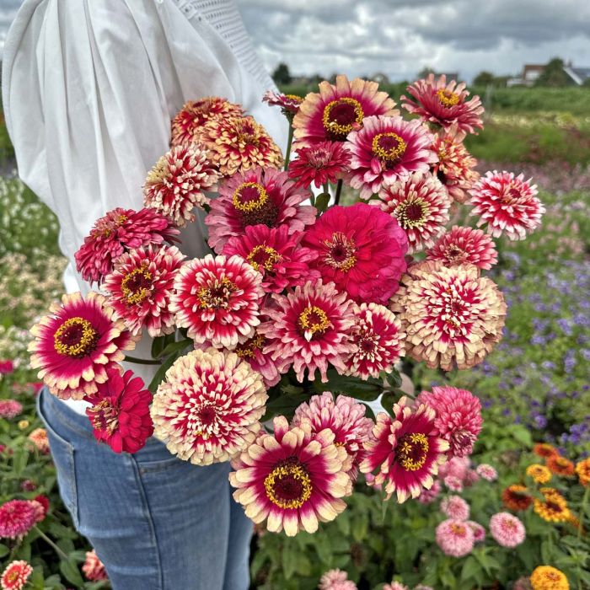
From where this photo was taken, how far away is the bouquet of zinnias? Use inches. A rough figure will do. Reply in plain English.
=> 25 inches.
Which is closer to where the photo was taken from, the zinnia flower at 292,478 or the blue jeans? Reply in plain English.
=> The zinnia flower.
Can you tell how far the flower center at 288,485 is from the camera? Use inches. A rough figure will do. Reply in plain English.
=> It's about 25 inches away.
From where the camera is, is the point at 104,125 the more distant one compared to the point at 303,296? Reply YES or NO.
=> YES
